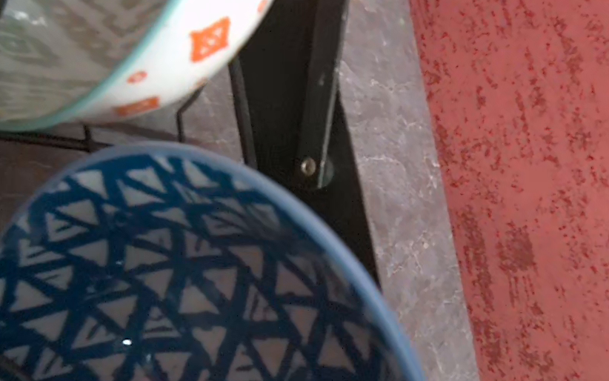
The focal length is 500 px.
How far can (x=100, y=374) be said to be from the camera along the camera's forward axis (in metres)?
0.130

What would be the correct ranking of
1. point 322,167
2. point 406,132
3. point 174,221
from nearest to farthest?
point 174,221
point 322,167
point 406,132

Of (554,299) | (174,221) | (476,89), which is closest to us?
(174,221)

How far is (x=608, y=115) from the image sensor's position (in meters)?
0.425

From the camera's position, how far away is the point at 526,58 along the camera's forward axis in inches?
18.65

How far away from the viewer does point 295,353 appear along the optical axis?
119 mm

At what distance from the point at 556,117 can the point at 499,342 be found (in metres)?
0.194

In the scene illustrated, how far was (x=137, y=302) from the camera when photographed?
0.130 m

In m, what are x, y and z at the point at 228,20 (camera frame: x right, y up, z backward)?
(-0.015, 0.031, -0.103)

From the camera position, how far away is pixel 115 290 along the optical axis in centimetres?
12.6

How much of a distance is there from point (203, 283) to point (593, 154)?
40.5 centimetres

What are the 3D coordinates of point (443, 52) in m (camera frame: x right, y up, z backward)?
(0.140, 0.127, -0.526)

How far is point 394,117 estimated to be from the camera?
1.277 feet

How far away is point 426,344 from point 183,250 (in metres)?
0.254

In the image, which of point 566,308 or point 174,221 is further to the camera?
point 566,308

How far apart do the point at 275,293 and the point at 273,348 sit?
0.015 metres

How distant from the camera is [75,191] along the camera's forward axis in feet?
0.329

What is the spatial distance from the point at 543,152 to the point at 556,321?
0.139 m

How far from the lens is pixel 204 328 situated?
5.12 inches

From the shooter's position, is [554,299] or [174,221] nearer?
[174,221]

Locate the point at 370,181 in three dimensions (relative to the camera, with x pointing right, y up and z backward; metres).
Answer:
(0.043, 0.004, -0.333)

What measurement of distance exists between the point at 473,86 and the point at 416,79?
8.9 cm

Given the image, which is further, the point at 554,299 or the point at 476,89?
the point at 476,89
